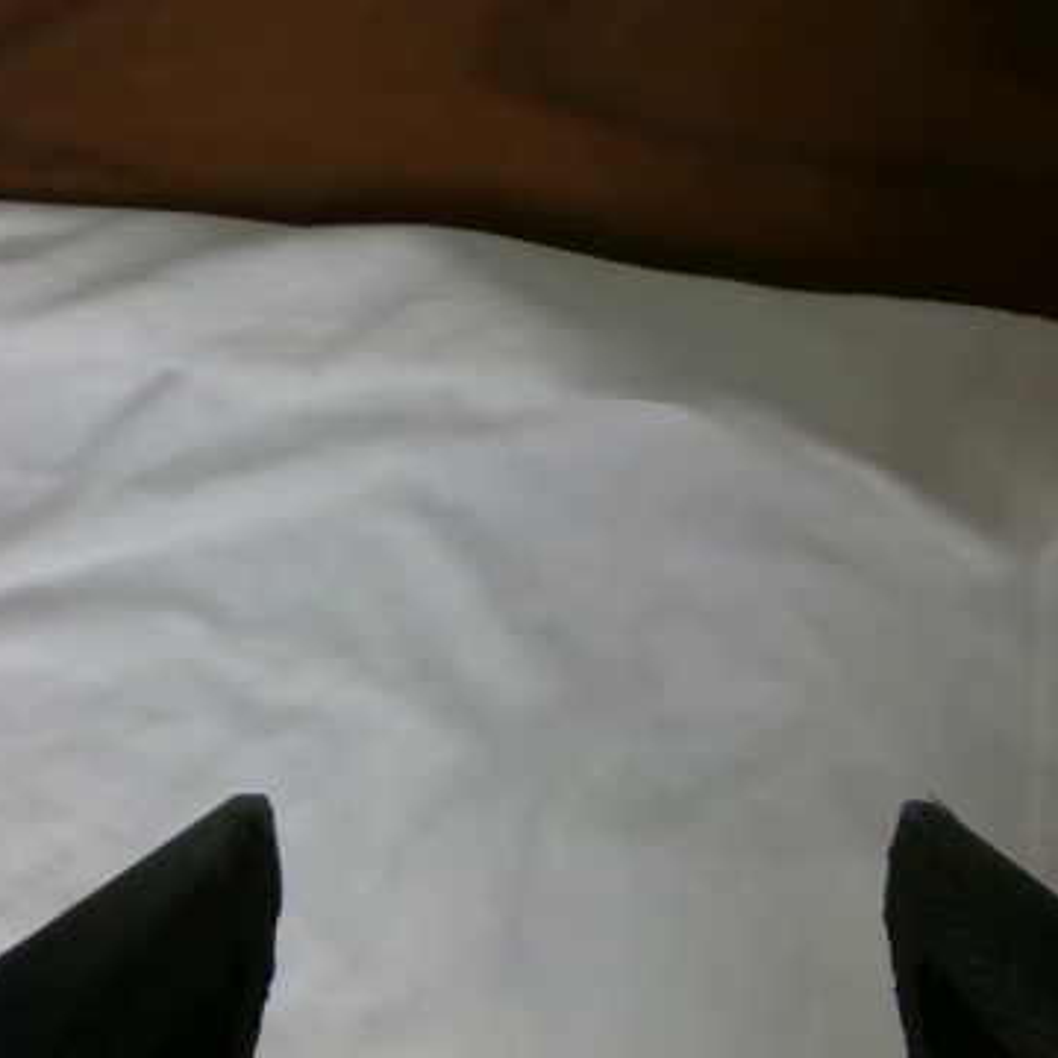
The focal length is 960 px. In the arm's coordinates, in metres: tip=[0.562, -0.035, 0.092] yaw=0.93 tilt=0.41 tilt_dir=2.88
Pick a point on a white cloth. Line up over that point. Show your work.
White cloth: at (598, 568)
Going straight down, the gripper lands at: (665, 677)
Gap right in the picture: about -0.013 m
Gap up in the picture: about 0.021 m
Picture right, in the arm's axes = (cos(yaw), sin(yaw)) = (cos(0.93), sin(0.93)) = (0.598, 0.802)
Picture up, in the arm's axes = (-sin(yaw), cos(yaw)) = (-0.802, 0.598)
Move = gap right * picture right + gap up * picture up = -0.013 * (0.598, 0.802) + 0.021 * (-0.802, 0.598) = (-0.025, 0.002) m
Target = tip + move = (0.562, -0.035) + (-0.025, 0.002) = (0.537, -0.033) m
Distance to move = sqrt((-0.025)^2 + 0.002^2) = 0.025 m
Lined up to begin with (within 0.02 m)? 0.025 >= 0.02, so no
